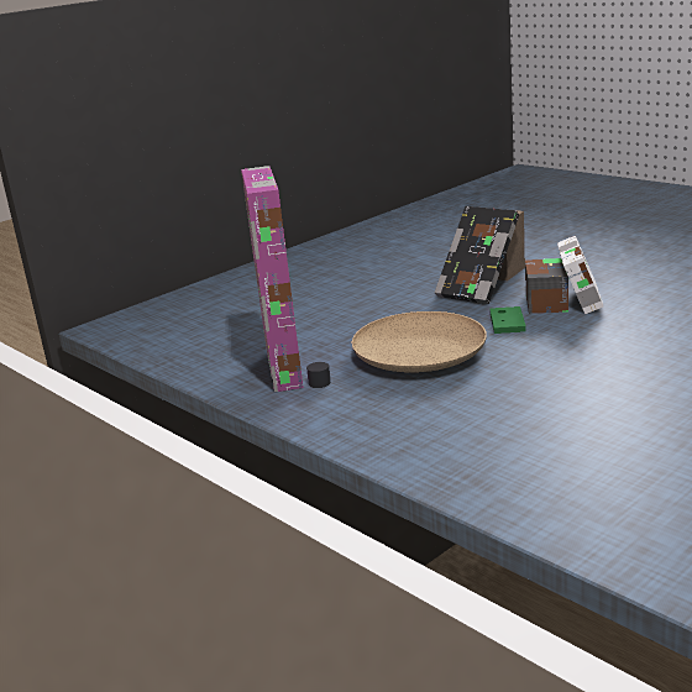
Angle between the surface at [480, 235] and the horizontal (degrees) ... 44
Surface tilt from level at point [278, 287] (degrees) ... 90
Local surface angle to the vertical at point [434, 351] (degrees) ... 90
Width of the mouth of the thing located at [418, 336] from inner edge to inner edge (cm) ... 16
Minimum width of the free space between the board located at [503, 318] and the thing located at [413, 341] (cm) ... 3
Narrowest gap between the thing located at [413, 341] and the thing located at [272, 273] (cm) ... 7
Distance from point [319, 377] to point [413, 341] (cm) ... 16
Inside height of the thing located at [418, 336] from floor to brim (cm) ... 2
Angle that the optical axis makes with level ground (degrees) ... 24
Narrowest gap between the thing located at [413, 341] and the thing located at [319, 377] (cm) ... 4
